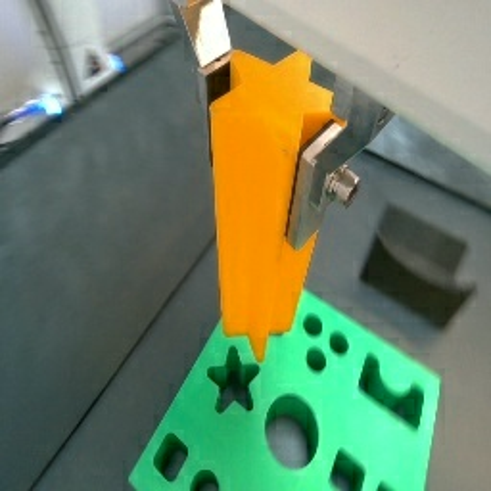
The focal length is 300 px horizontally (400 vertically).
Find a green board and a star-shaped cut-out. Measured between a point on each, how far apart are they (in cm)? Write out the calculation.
Green board: at (365, 411), depth ≈ 30.1 cm
Star-shaped cut-out: at (234, 378), depth ≈ 36.1 cm
Gap in the image plane ≈ 13.3 cm
Depth gap = 36.1 - 30.1 = 6.0 cm
Total distance = √(gap in the image plane² + depth gap²) = √(13.3² + 6.0²) = 14.6 cm
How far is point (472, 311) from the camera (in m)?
0.415
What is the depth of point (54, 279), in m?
0.331
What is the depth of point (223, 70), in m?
0.139
